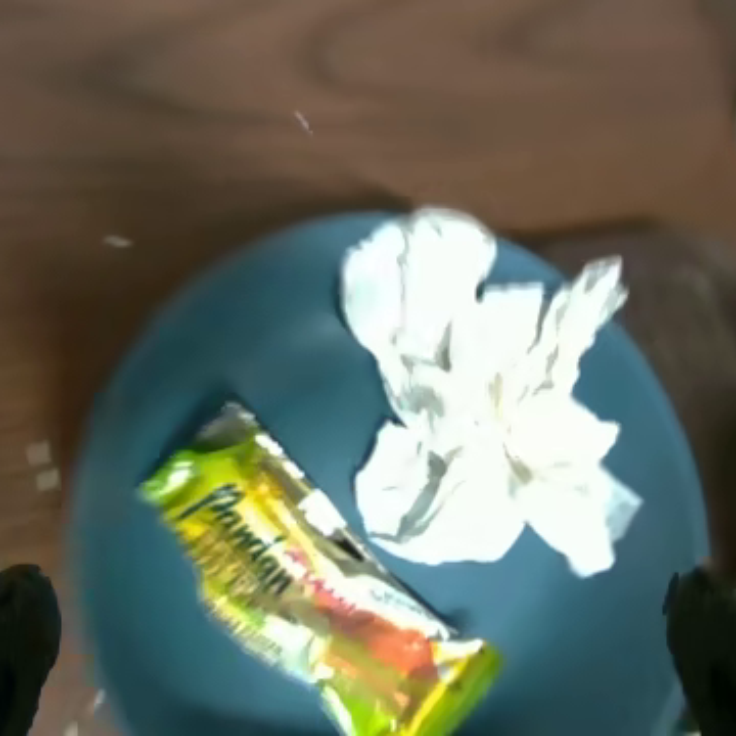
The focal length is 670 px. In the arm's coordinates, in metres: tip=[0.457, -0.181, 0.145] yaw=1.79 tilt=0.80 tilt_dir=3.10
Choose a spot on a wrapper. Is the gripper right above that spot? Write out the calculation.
Wrapper: at (307, 602)
Where the gripper would land: (255, 588)
Gap right in the image: about 0.017 m
Gap up in the image: about -0.004 m
Image right, in the arm's axes = (cos(yaw), sin(yaw)) = (cos(1.79), sin(1.79)) = (-0.217, 0.976)
Image up, in the arm's axes = (-sin(yaw), cos(yaw)) = (-0.976, -0.217)
Move = gap right * image right + gap up * image up = 0.017 * (-0.217, 0.976) + (-0.004) * (-0.976, -0.217) = (0.000, 0.017) m
Target = tip + move = (0.457, -0.181) + (0.000, 0.017) = (0.457, -0.164) m
Distance to move = sqrt(0.000^2 + 0.017^2) = 0.017 m
Lined up (within 0.02 m)? 0.017 < 0.02, so yes
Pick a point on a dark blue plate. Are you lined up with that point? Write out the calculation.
Dark blue plate: at (248, 338)
Where the gripper would land: (255, 588)
Gap right in the image: about -0.007 m
Gap up in the image: about 0.083 m
Image right, in the arm's axes = (cos(yaw), sin(yaw)) = (cos(1.79), sin(1.79)) = (-0.217, 0.976)
Image up, in the arm's axes = (-sin(yaw), cos(yaw)) = (-0.976, -0.217)
Move = gap right * image right + gap up * image up = -0.007 * (-0.217, 0.976) + 0.083 * (-0.976, -0.217) = (-0.079, -0.025) m
Target = tip + move = (0.457, -0.181) + (-0.079, -0.025) = (0.378, -0.206) m
Distance to move = sqrt((-0.079)^2 + (-0.025)^2) = 0.083 m
Lined up (within 0.02 m)? 0.083 >= 0.02, so no
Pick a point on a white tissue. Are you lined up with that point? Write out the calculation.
White tissue: at (481, 469)
Where the gripper would land: (255, 588)
Gap right in the image: about 0.076 m
Gap up in the image: about 0.041 m
Image right, in the arm's axes = (cos(yaw), sin(yaw)) = (cos(1.79), sin(1.79)) = (-0.217, 0.976)
Image up, in the arm's axes = (-sin(yaw), cos(yaw)) = (-0.976, -0.217)
Move = gap right * image right + gap up * image up = 0.076 * (-0.217, 0.976) + 0.041 * (-0.976, -0.217) = (-0.057, 0.065) m
Target = tip + move = (0.457, -0.181) + (-0.057, 0.065) = (0.400, -0.116) m
Distance to move = sqrt((-0.057)^2 + 0.065^2) = 0.086 m
Lined up (within 0.02 m)? 0.086 >= 0.02, so no
